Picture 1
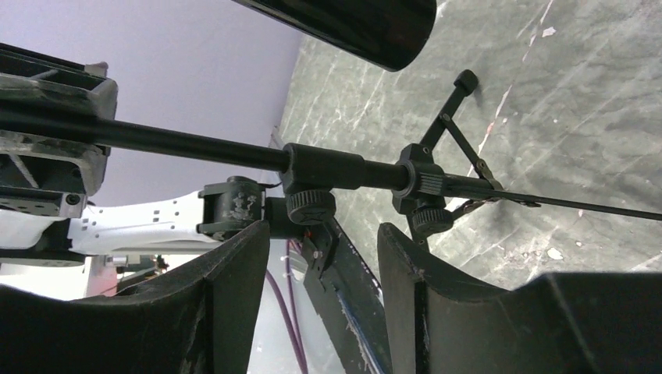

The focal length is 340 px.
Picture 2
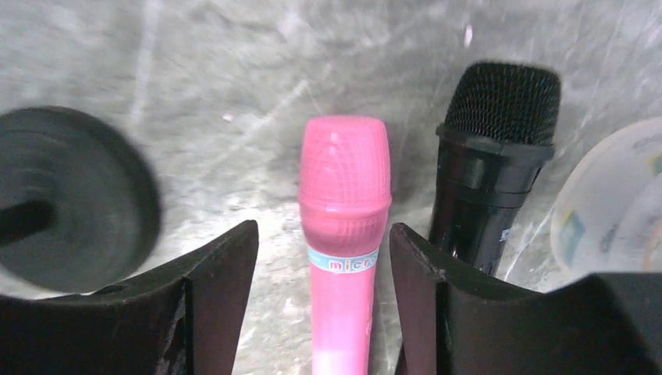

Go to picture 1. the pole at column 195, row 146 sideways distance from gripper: left 2 inches
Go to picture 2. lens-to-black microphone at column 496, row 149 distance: 5 inches
